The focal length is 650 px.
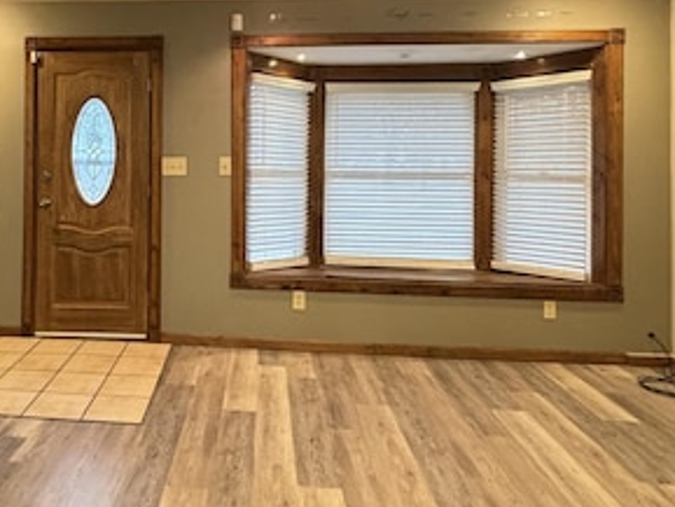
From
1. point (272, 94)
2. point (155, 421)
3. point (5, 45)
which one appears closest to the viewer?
point (155, 421)

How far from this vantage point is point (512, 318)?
15.4 feet

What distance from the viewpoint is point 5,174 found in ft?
13.5

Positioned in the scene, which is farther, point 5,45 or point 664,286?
point 664,286

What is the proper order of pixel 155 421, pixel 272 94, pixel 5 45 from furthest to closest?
pixel 272 94 > pixel 5 45 > pixel 155 421

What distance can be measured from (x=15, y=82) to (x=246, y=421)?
272 centimetres

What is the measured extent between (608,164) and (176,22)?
9.60ft

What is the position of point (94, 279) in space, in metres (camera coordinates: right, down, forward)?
(-1.70, 0.18, 4.33)

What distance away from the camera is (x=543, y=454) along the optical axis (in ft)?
10.7

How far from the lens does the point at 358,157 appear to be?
5165mm

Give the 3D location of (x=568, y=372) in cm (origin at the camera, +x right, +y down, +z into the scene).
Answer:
(132, 67, 454)

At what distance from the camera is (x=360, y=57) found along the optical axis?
4744mm

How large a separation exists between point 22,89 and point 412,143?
2955 millimetres

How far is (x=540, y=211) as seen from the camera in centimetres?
500

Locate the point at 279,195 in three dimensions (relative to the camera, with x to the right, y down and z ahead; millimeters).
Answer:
(-460, -450, 4816)

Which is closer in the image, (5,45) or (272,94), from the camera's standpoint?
(5,45)

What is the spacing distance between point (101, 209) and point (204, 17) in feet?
4.93

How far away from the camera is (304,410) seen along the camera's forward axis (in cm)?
352

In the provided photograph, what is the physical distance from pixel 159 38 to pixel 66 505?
2.95 meters

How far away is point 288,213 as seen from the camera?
16.1 feet

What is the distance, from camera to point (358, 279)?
15.1 feet

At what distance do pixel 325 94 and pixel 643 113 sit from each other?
2053 millimetres

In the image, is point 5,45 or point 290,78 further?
point 290,78
